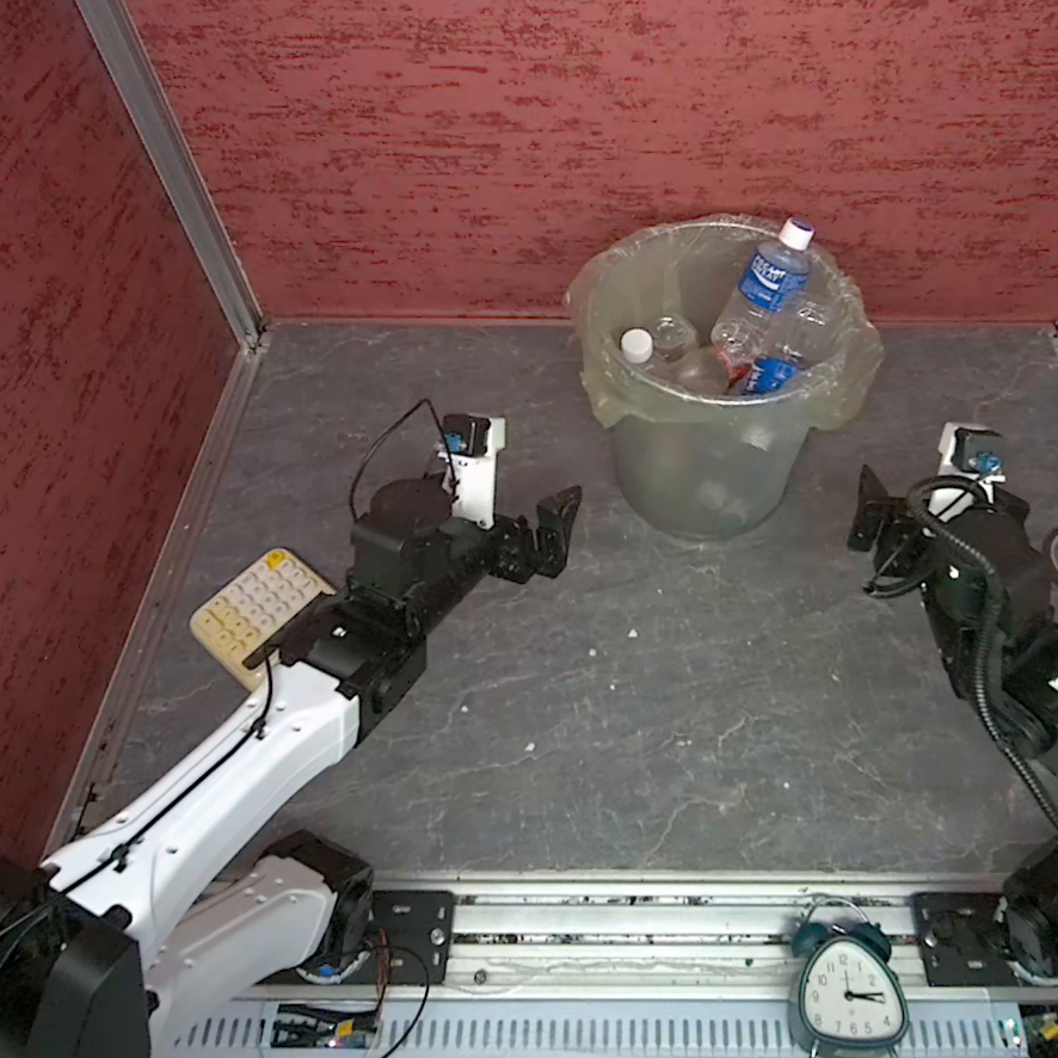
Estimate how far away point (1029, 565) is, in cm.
56.2
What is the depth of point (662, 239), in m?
0.936
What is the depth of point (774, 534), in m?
1.029
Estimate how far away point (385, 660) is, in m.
0.592
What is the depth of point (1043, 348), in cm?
122.1
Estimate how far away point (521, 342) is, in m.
1.219
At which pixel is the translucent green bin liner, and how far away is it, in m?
(713, 314), 0.972 m
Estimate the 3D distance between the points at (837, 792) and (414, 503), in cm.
52.4
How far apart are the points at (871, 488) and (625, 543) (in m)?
0.376
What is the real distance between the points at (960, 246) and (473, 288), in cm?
67.2
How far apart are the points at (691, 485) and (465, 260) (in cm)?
47.1
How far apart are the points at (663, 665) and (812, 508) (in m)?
0.274
